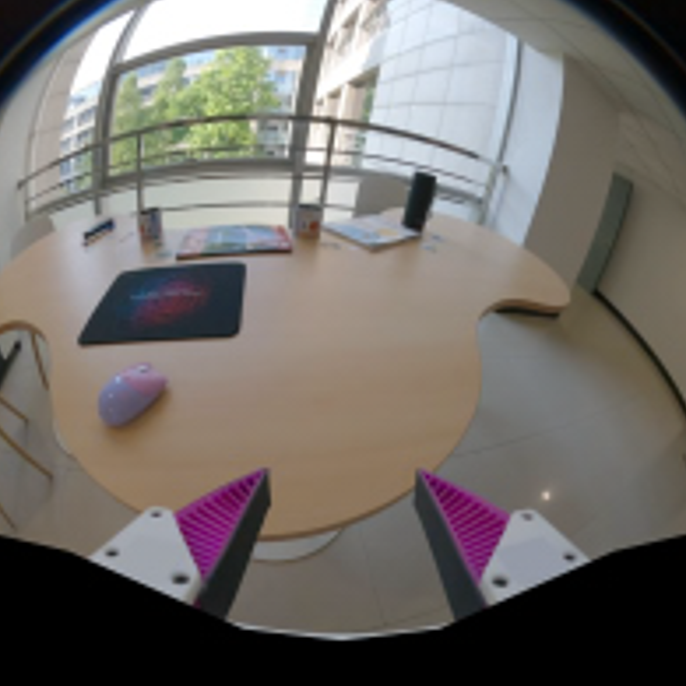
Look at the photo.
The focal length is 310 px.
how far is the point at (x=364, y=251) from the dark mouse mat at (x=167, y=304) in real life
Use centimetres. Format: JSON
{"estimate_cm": 48.7}
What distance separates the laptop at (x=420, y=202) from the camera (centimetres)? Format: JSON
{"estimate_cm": 94.2}
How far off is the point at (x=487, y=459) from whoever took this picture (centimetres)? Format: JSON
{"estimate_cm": 121.1}
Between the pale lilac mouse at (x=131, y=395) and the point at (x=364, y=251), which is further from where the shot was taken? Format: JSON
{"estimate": "point at (x=364, y=251)"}
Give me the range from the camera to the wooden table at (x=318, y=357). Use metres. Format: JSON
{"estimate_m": 0.428}
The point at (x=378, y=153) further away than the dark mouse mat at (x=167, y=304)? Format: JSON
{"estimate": true}
